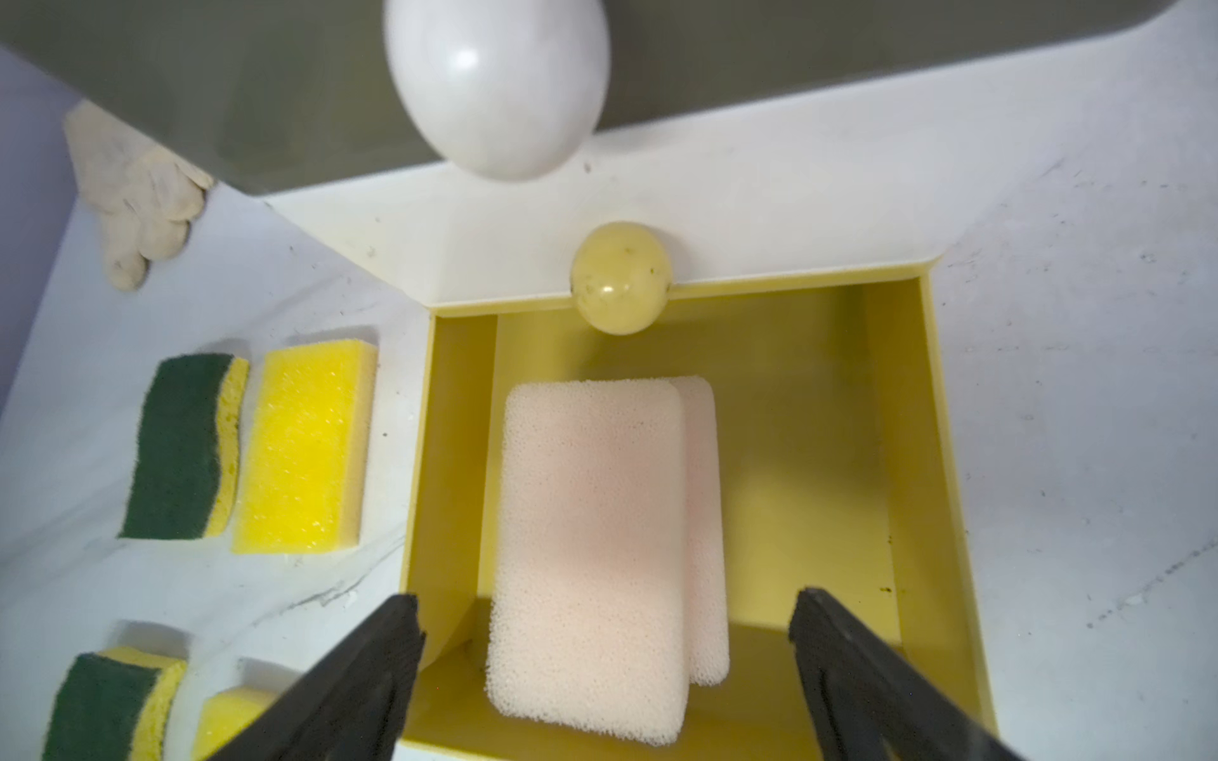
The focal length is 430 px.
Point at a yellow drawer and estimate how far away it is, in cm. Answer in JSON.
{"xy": [814, 355], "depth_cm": 20.0}
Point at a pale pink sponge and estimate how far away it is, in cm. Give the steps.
Location: (585, 659)
Edges: (497, 557), (684, 563)
Size in the image = √((684 − 497)² + (563 − 557)²) = 187 px
Actual size ≈ 7.1 cm
Distance = focal length × actual size / size in the image = 430 × 7.1 / 187 = 16.3 cm
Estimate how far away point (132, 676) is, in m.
0.24
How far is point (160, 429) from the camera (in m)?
0.28
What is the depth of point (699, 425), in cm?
18.1
